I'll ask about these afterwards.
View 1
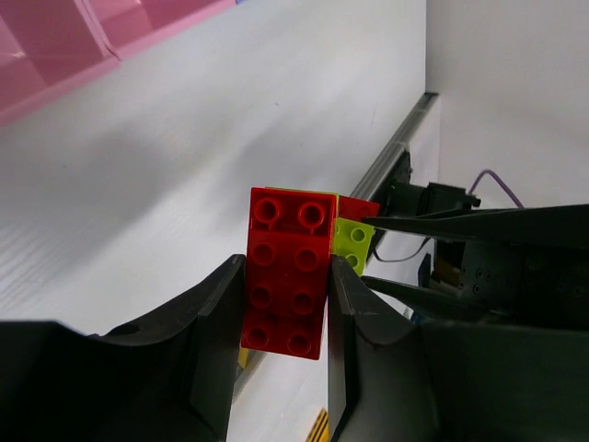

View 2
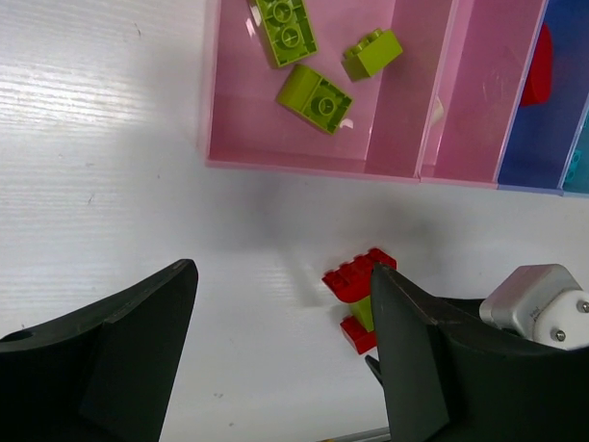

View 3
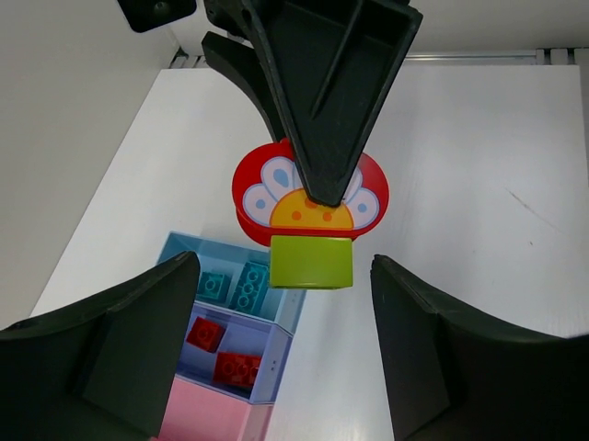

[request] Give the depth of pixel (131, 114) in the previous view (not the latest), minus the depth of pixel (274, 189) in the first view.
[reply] 13.1 centimeters.
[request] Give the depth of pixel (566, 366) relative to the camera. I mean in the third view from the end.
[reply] 3.1 centimeters.
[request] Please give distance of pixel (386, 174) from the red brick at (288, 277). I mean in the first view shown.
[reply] 48.4 centimeters.
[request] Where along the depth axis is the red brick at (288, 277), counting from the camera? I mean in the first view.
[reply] 13.5 centimeters.
